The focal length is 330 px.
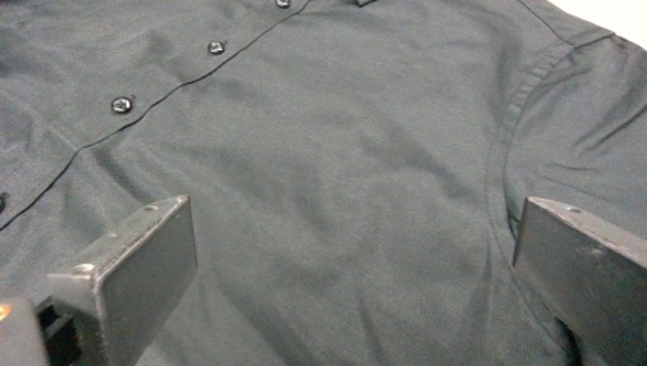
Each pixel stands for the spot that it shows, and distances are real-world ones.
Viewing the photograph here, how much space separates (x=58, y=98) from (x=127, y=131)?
54 millimetres

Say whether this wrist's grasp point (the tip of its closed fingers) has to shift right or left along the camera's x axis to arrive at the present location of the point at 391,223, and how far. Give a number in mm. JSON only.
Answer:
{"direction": "right", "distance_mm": 22}

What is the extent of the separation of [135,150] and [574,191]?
0.715 ft

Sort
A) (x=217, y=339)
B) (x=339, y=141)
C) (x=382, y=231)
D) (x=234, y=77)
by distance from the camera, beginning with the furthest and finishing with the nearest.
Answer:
(x=234, y=77) > (x=339, y=141) > (x=382, y=231) > (x=217, y=339)

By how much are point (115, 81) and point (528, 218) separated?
0.716 ft

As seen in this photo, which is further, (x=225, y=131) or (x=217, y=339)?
(x=225, y=131)

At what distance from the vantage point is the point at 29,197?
6.12 inches

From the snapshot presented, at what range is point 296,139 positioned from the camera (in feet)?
0.566

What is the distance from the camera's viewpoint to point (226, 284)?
135mm

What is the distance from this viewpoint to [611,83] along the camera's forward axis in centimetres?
19.6

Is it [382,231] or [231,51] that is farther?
[231,51]

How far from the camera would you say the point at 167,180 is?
16.0 centimetres

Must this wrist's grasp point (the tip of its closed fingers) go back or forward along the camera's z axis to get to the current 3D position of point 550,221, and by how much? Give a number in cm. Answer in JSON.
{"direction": "back", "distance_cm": 3.7}

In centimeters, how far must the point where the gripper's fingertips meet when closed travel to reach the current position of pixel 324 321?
5.0

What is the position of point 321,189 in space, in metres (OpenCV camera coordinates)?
(-0.001, 0.003, 0.157)

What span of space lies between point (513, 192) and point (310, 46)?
14.6 cm

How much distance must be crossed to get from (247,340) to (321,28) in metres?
0.192

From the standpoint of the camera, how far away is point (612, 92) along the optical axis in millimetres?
192

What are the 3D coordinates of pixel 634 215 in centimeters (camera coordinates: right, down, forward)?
(14.2, 1.5, 15.1)

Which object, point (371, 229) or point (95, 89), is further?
point (95, 89)

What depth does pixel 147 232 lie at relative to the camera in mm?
68

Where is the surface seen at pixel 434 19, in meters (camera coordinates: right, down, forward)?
(0.076, -0.112, 0.226)

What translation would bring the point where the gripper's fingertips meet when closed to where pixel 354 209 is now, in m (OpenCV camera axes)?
(0.006, 0.006, 0.040)

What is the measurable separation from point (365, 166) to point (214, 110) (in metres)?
0.090

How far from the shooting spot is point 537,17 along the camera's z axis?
0.231 meters

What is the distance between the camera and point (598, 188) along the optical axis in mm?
158

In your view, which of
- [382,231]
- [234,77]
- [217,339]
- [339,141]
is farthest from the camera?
[234,77]
